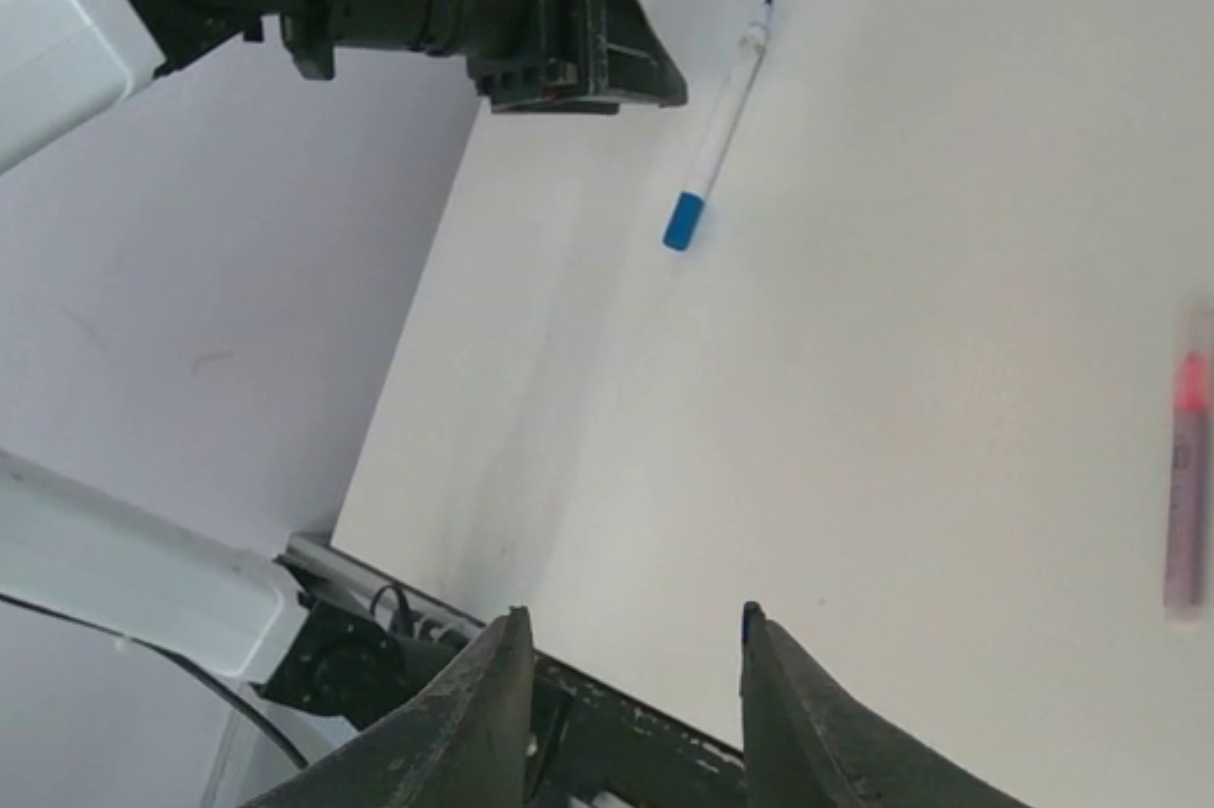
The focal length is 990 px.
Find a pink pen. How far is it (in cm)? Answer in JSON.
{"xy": [1201, 327], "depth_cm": 38.6}
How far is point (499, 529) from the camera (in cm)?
67.0
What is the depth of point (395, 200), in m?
0.870
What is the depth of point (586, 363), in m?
0.647
